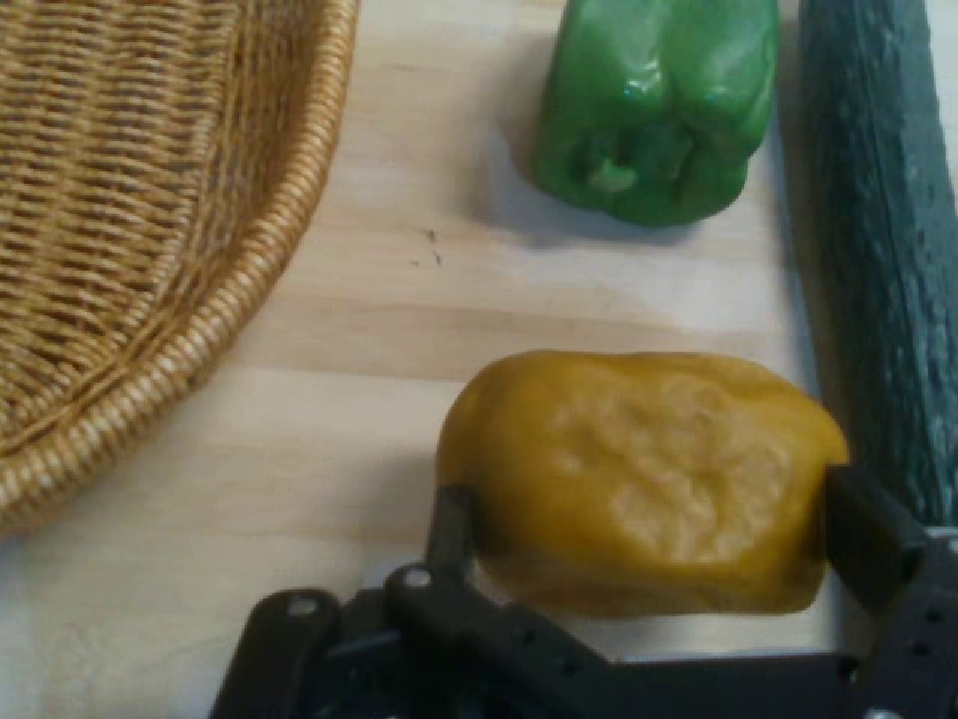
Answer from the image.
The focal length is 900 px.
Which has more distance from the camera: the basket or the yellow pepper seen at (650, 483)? the basket
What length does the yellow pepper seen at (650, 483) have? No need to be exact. 7 cm
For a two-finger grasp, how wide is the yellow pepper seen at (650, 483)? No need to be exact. 5 cm
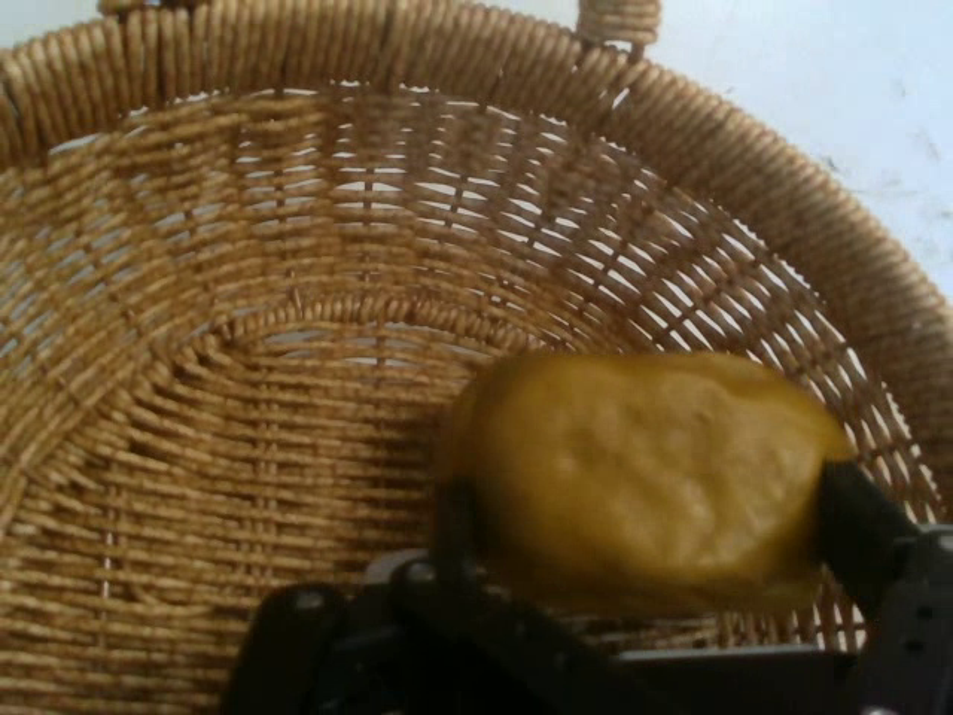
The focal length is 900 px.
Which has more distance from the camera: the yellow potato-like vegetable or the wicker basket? the wicker basket
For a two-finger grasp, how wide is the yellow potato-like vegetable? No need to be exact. 6 cm
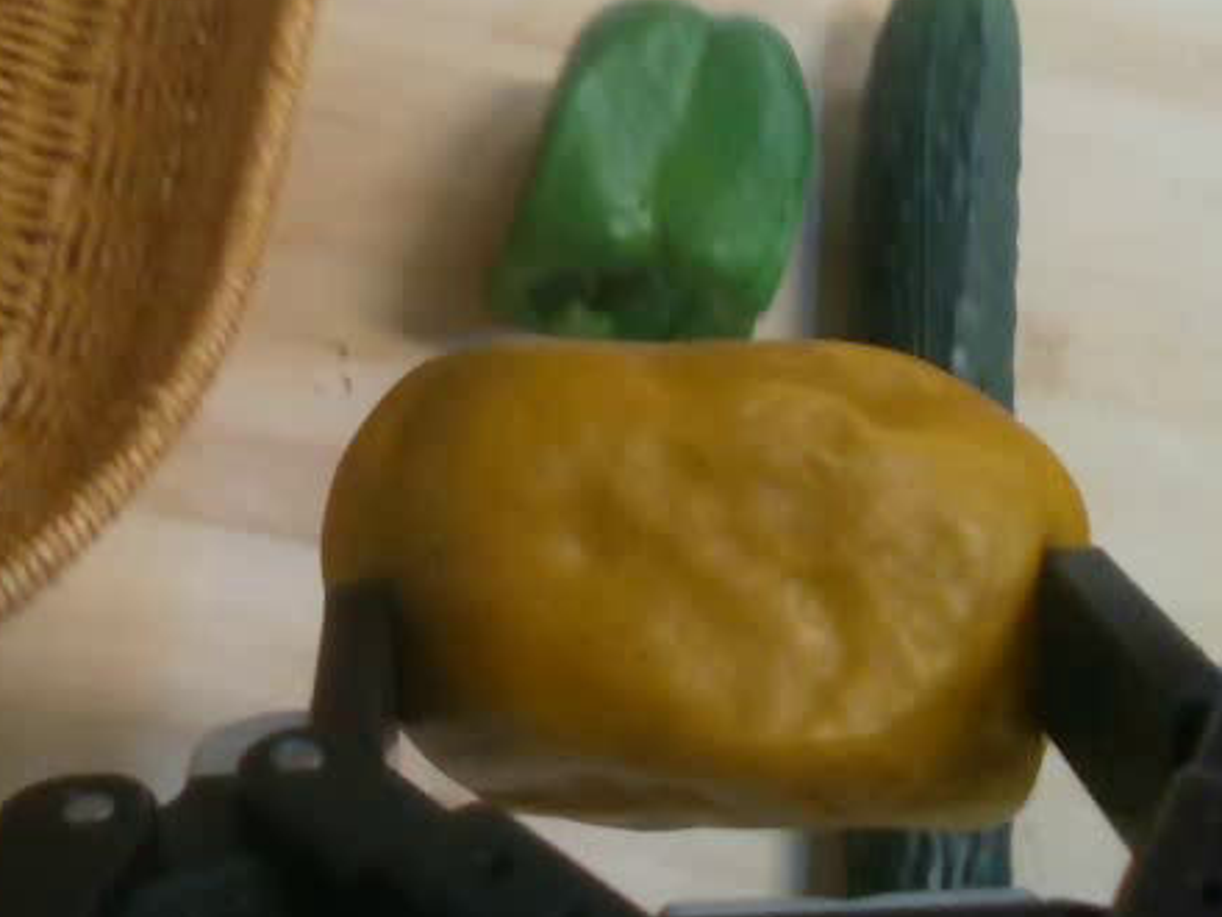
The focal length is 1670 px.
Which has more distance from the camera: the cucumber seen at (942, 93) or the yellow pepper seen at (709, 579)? the cucumber
